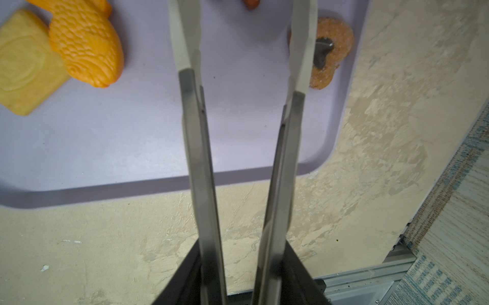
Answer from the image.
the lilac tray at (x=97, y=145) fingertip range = 0.145 metres
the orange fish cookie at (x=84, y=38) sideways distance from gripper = 0.094 metres left
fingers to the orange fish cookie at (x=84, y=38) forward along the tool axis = 0.055 metres
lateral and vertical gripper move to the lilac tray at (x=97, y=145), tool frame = 0.125 metres left, 0.026 metres up
